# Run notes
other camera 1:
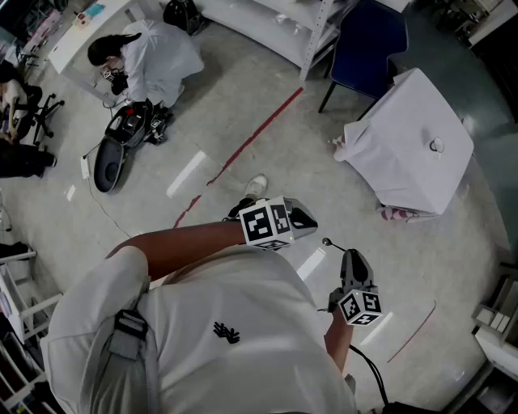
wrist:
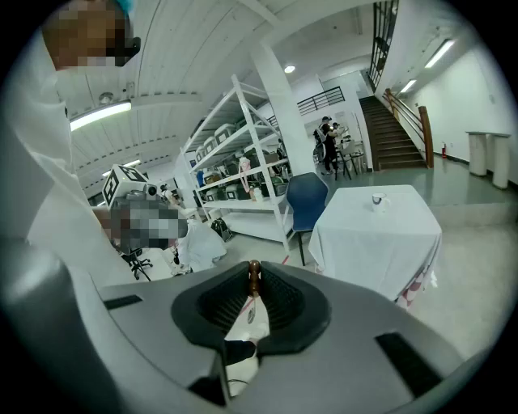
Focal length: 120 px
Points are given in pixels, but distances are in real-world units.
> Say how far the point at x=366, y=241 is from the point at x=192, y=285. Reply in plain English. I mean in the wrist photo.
Straight-line distance, the point at x=366, y=241 to the point at x=192, y=285: 78.0 centimetres.
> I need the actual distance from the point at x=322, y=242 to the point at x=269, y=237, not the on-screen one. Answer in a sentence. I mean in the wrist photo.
The actual distance between the point at x=322, y=242 and the point at x=269, y=237 is close to 89.6 centimetres.
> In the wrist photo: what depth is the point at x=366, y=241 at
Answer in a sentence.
The point at x=366, y=241 lies at roughly 51.0 centimetres from the camera.
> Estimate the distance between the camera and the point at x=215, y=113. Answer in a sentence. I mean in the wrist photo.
The point at x=215, y=113 appears at a camera distance of 116.9 centimetres.
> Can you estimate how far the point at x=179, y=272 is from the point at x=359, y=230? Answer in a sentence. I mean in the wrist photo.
The point at x=179, y=272 lies at a distance from the point at x=359, y=230 of about 171.7 centimetres.
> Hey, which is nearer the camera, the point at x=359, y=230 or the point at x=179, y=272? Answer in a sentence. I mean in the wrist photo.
Of the point at x=359, y=230 and the point at x=179, y=272, nearest the camera position is the point at x=359, y=230.
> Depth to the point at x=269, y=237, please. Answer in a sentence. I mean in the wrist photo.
Measured from the camera, the point at x=269, y=237 is 151.9 centimetres away.
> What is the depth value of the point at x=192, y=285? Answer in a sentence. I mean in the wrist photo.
The distance between the lens and the point at x=192, y=285 is 6.5 centimetres.
